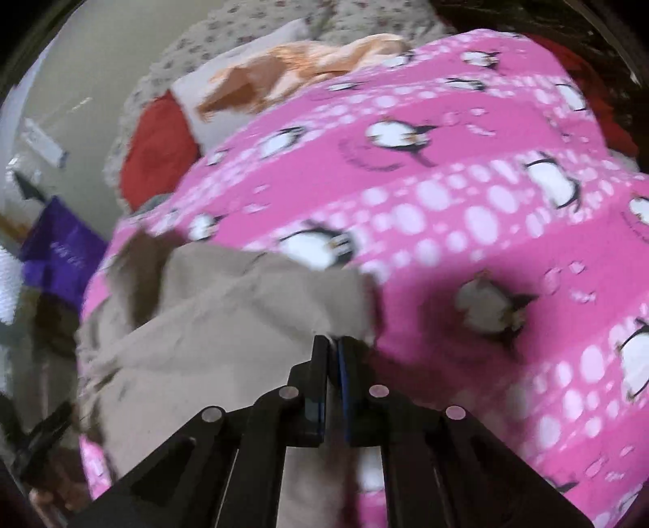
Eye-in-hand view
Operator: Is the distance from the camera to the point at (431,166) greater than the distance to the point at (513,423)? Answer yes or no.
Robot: yes
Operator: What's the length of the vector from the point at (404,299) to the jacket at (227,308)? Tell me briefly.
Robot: Just about 10cm.
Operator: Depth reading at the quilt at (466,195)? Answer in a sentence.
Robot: The camera is 13cm from the quilt at (466,195).
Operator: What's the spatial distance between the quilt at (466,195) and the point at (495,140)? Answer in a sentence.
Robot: The distance is about 6cm.
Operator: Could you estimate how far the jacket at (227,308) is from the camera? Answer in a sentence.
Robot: Its depth is about 14cm.
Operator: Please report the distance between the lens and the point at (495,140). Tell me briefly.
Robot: Maybe 13cm.
